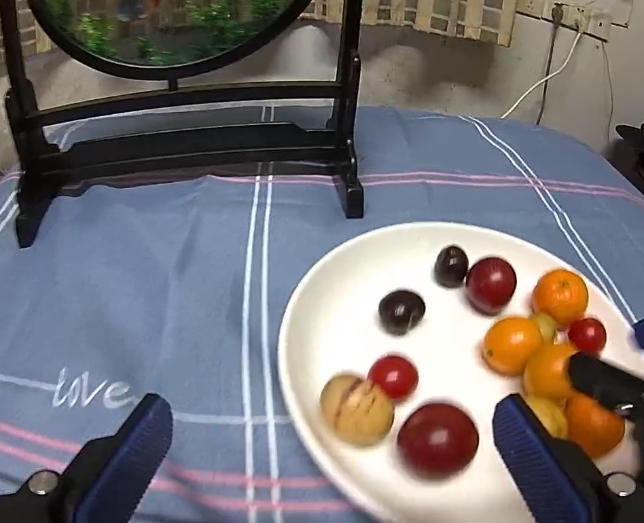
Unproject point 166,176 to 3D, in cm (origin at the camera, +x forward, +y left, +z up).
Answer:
(43.5, 17.3, 9.5)

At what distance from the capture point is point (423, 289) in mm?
309

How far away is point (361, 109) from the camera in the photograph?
23.02 inches

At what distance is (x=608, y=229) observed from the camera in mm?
381

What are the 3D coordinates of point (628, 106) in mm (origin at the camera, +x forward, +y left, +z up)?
(1022, -994, 519)

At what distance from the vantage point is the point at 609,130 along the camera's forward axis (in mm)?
1076

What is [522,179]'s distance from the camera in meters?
0.440

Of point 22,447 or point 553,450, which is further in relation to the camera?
point 22,447

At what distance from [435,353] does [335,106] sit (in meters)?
0.274

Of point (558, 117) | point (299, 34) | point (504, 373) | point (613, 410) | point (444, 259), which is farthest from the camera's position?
point (558, 117)

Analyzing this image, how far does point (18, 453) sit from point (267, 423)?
161 mm

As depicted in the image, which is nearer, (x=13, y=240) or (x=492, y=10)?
(x=13, y=240)

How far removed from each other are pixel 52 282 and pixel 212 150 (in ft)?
0.669

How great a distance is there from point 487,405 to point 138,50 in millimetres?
411

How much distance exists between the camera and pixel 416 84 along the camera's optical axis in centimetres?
102.0

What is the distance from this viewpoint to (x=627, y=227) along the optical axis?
1.269ft

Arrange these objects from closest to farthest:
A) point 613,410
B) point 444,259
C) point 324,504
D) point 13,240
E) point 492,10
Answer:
1. point 613,410
2. point 324,504
3. point 444,259
4. point 13,240
5. point 492,10

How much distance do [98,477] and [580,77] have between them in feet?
4.456

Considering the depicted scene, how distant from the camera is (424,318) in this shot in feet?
0.942

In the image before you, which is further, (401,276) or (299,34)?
(299,34)

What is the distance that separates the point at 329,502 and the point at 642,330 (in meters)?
0.191

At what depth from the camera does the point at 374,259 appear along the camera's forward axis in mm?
307

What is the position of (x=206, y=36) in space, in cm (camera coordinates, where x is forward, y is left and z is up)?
(33.6, 10.7, 20.9)
